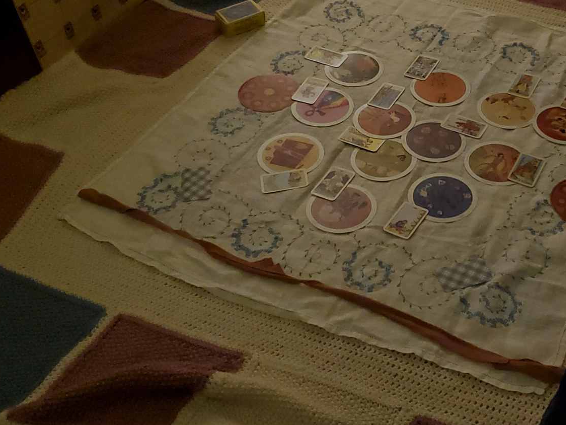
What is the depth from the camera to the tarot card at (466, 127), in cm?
164.5
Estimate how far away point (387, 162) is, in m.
1.574
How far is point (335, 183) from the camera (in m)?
1.533
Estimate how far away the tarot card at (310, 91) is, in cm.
173.5
